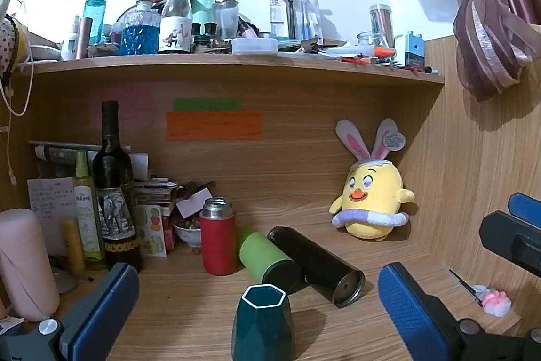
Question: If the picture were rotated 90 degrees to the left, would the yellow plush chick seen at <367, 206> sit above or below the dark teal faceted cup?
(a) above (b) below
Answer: (a)

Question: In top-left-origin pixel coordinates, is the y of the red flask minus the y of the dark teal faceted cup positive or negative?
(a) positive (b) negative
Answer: (b)

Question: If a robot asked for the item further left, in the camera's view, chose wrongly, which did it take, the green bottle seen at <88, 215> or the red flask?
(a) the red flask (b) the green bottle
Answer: (a)

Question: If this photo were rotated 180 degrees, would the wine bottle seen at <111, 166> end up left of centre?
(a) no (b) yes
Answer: (a)

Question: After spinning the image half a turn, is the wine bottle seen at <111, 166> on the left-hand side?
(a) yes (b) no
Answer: (b)

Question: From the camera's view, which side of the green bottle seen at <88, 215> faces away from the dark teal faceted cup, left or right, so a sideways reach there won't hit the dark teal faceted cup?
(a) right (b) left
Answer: (b)

